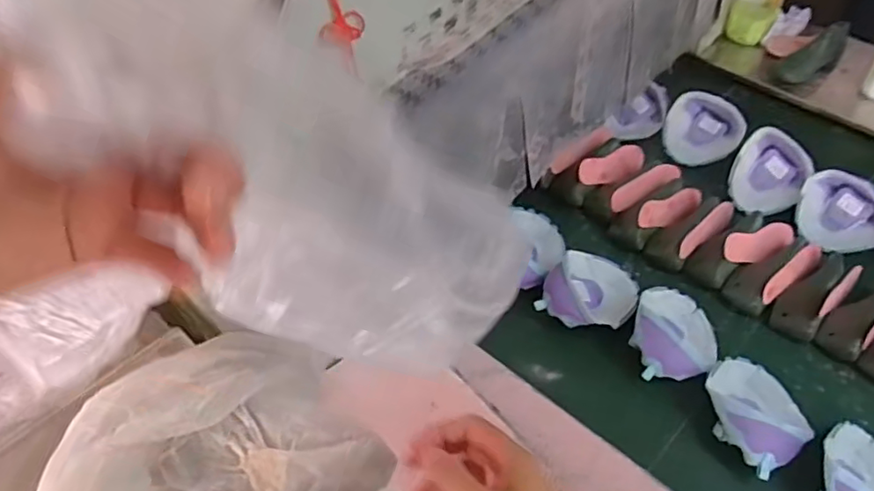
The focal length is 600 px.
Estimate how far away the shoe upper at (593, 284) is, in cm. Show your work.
Edges: (548, 274), (631, 316)
Physical size ~ 13.5 cm
Size in the image = sqrt((631 - 548)**2 + (316 - 274)**2) = 93 px
Depth = focal length * physical size / size in the image = 600 * 13.5 / 93 = 87.1 cm
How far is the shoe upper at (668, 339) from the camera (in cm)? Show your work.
Edges: (674, 289), (674, 380)
Physical size ~ 12.6 cm
Size in the image = 380 - 289 = 91 px
Depth = focal length * physical size / size in the image = 600 * 12.6 / 91 = 83.1 cm
